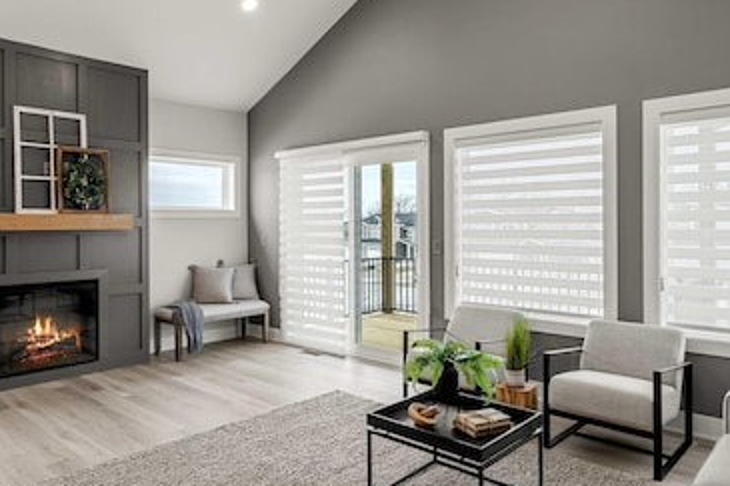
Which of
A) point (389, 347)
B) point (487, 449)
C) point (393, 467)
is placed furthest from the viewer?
point (389, 347)

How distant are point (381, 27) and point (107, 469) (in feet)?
14.5

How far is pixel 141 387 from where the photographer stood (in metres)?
4.71

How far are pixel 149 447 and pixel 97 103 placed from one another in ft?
10.8

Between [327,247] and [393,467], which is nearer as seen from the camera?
[393,467]

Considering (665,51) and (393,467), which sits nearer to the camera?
(393,467)

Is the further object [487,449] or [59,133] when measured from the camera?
[59,133]

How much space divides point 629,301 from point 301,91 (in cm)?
381

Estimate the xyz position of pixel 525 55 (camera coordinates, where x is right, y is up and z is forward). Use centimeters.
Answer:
(122, 147, 467)

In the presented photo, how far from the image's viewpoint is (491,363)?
300 centimetres

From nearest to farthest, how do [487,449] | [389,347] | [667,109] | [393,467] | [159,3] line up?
[487,449]
[393,467]
[667,109]
[159,3]
[389,347]

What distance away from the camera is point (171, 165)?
6.16 m

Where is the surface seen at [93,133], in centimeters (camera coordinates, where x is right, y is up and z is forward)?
(-254, 102, 512)

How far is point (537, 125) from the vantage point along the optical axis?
459 cm

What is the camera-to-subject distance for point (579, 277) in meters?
4.51

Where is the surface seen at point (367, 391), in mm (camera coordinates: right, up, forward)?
(-7, -1212, 4787)

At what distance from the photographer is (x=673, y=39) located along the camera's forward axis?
4.05m

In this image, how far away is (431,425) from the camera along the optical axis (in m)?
2.76

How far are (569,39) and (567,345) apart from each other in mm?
2271

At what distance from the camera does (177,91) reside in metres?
5.93

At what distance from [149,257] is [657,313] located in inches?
174

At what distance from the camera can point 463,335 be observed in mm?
4552

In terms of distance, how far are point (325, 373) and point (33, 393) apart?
2.47m
